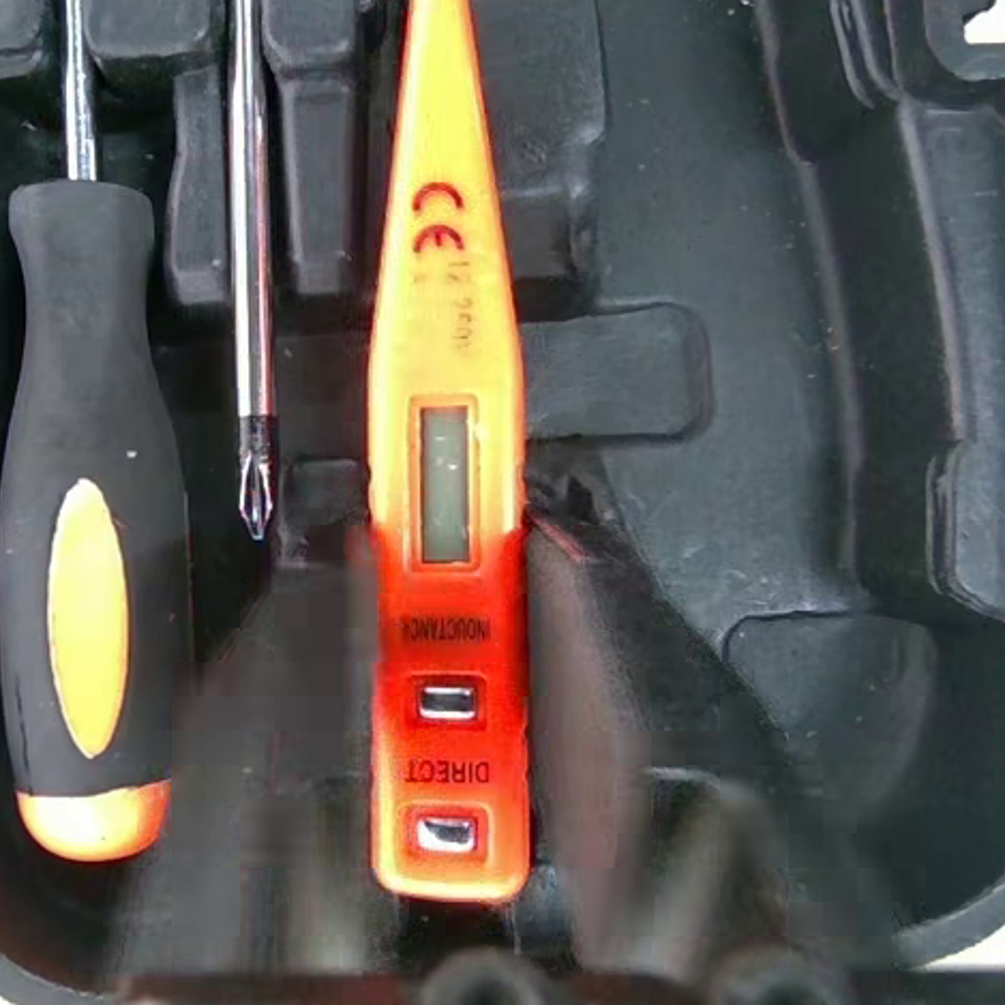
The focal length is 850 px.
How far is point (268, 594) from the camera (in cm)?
7.7
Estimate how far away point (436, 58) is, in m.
0.092
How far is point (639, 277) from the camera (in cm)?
11.9
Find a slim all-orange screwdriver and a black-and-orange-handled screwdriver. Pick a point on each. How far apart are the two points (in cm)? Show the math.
Slim all-orange screwdriver: at (448, 446), depth ≈ 9.0 cm
Black-and-orange-handled screwdriver: at (88, 598), depth ≈ 9.8 cm
Difference across the image ≈ 4.4 cm
Depth difference = 9.8 - 9.0 = 0.8 cm
Total distance = √(difference across the image² + depth difference²) = √(4.4² + 0.8²) = 4.5 cm
